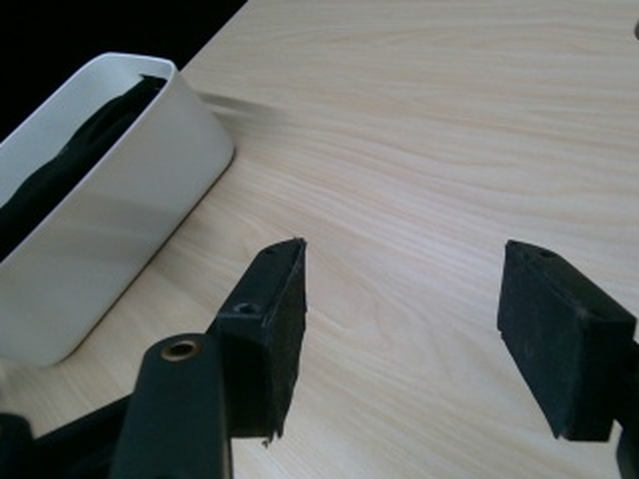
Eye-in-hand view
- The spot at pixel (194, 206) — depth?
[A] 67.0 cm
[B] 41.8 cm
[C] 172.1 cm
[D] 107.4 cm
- [B] 41.8 cm
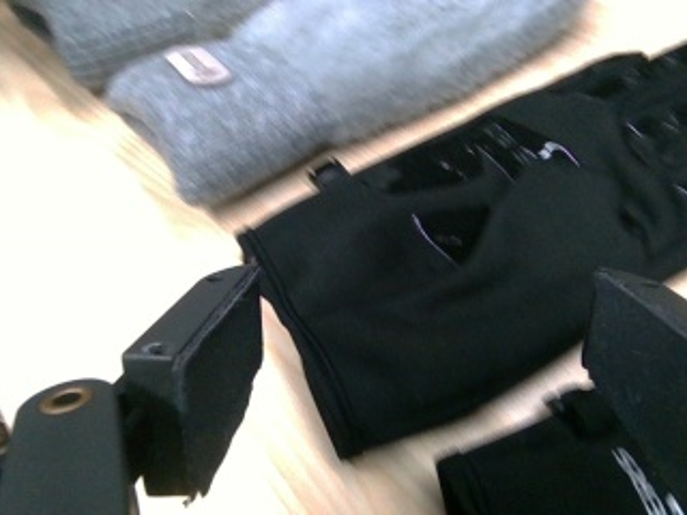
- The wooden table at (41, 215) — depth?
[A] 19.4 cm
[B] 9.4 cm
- [A] 19.4 cm
